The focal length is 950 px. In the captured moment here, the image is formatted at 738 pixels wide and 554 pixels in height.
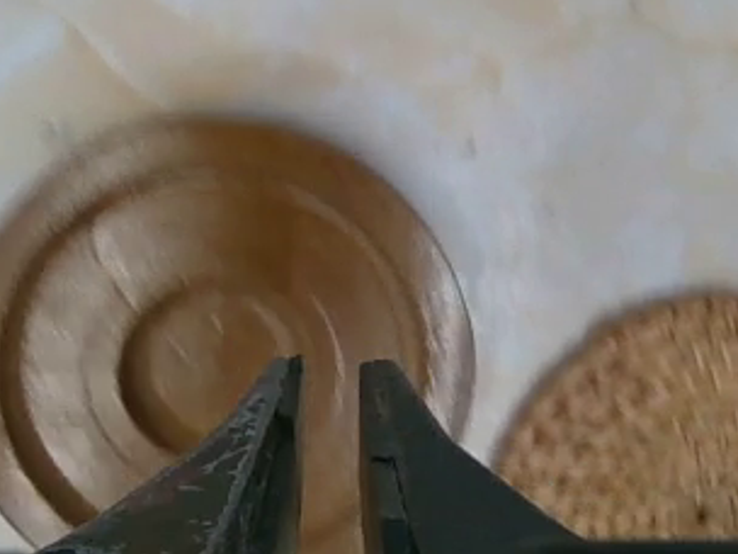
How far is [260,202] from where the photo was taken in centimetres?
19.4

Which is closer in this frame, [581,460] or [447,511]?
[447,511]

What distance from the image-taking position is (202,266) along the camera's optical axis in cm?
19.8

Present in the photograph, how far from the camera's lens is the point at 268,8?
0.193 m

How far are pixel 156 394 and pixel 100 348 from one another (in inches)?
0.60

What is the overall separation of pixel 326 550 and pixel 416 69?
107 millimetres

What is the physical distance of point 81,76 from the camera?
0.192m

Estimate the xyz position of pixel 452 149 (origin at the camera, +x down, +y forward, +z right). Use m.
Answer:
(-0.028, 0.205, 0.018)

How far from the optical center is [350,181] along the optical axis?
19.4 cm

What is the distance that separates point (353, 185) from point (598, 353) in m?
0.069

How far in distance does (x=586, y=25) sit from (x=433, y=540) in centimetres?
15.0

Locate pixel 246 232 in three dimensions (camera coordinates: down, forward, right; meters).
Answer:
(-0.009, 0.196, -0.025)

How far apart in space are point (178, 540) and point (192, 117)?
0.428 feet

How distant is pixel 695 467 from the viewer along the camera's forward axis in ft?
0.734

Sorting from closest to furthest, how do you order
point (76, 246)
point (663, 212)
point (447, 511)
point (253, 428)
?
point (447, 511) < point (253, 428) < point (76, 246) < point (663, 212)

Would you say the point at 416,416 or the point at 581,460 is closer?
the point at 416,416

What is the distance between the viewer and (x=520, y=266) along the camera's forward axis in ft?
0.698

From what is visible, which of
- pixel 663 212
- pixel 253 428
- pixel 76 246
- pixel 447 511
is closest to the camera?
pixel 447 511

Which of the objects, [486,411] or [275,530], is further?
[486,411]

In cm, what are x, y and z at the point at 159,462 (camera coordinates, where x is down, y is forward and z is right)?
(4.0, 20.5, -4.5)

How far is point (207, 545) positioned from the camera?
7.8cm

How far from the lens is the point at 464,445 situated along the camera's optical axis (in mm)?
221
